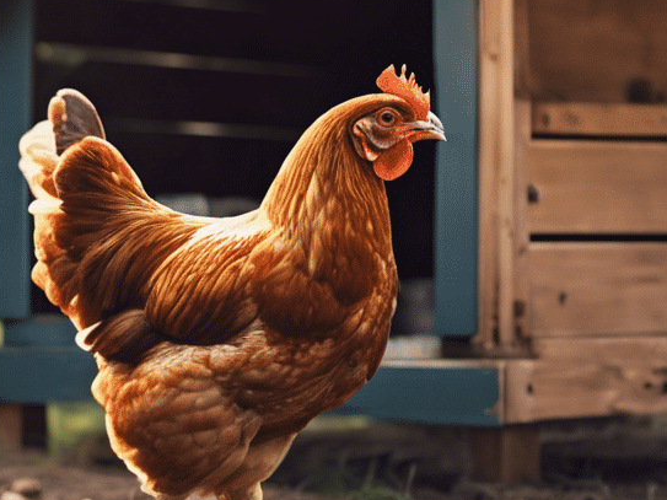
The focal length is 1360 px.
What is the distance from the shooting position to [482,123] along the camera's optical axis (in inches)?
191

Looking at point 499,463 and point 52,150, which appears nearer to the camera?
point 52,150

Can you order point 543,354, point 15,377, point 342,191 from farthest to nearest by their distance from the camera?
point 15,377
point 543,354
point 342,191

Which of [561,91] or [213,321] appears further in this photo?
[561,91]

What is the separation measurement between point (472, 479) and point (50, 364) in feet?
6.05

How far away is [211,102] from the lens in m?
6.98

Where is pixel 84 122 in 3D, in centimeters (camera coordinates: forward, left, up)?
(374, 68, 35)

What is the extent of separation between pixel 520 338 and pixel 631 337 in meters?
0.50

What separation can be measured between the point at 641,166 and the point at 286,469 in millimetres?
1885

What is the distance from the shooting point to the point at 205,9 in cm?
701

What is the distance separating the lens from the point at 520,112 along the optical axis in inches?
191

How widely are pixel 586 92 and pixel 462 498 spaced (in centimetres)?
158

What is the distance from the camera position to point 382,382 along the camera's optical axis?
196 inches

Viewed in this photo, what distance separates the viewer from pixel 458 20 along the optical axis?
488cm

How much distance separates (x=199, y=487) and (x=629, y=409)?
218 cm

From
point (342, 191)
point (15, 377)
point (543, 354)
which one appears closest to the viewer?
point (342, 191)

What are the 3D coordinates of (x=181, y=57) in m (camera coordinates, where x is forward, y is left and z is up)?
(6.98, 0.78, 0.98)

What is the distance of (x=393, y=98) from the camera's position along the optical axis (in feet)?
11.2

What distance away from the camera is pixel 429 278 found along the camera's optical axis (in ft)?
22.3

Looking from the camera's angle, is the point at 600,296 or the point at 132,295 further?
the point at 600,296

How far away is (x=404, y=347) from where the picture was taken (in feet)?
17.0

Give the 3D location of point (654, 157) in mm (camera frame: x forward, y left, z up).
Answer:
(5165, -1227, 353)

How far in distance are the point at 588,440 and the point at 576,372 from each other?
1.30 metres
